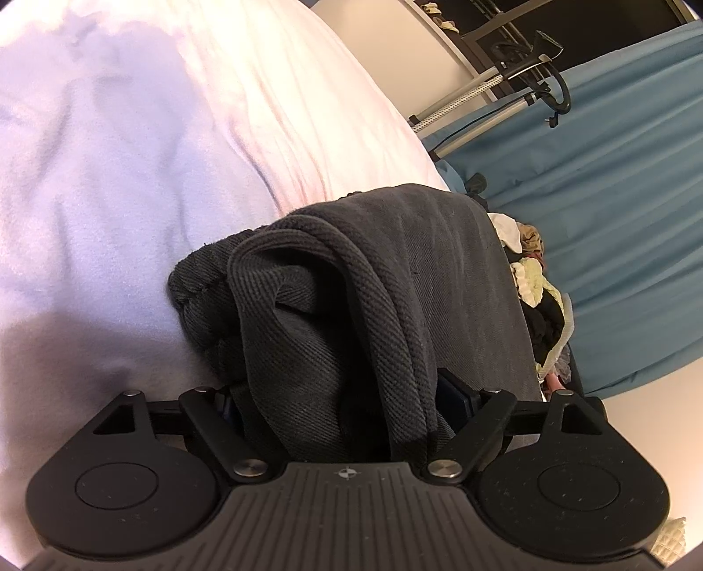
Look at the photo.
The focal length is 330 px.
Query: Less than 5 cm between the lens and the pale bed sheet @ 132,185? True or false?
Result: False
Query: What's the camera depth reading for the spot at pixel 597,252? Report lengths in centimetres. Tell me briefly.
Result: Roughly 119.6 cm from the viewpoint.
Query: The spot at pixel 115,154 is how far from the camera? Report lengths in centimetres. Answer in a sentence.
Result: It's about 10.8 cm away.
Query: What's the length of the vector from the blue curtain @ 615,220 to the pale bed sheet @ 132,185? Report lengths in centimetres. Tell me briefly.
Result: Estimated: 164.9 cm.
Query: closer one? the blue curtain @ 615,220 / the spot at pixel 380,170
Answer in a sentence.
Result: The spot at pixel 380,170 is the nearer one.
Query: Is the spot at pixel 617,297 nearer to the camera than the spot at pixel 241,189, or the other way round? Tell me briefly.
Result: The spot at pixel 241,189, it seems.
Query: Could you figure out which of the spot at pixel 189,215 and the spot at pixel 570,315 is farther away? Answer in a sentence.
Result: The spot at pixel 570,315 sits farther back.
